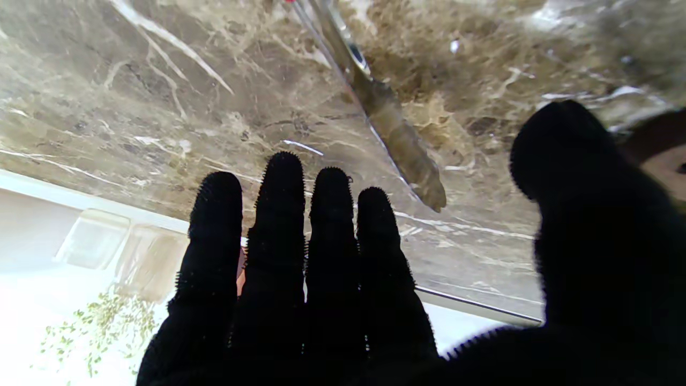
Operator: Say the depth of point (222, 118). Measure in mm.
Robot: Approximately 185 mm.
Operator: Where along the depth axis is point (41, 105), counting from the camera? Measure in mm.
Robot: Approximately 213 mm.
Operator: I'd like to know how much farther point (97, 195) is than point (367, 167) from where the camera is. Measure in mm.
Robot: Approximately 170 mm.
Operator: whats closer to the camera point (371, 75) or point (27, 297)
Robot: Point (371, 75).
